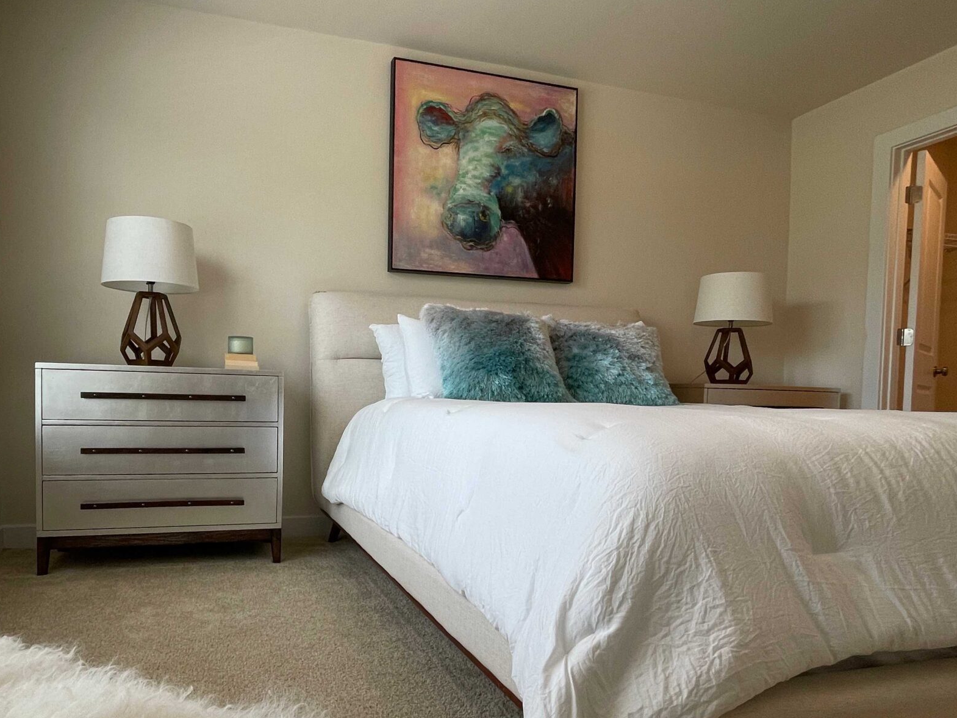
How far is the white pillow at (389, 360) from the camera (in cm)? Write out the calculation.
Edges: (384, 324), (400, 397)
Actual size ≈ 33.1 cm
Size in pixels = sqrt((400 - 384)^2 + (397 - 324)^2) = 75 px
Focal length ≈ 660 px
Distance = focal length * actual size / size in pixels = 660 * 33.1 / 75 = 291.3 cm
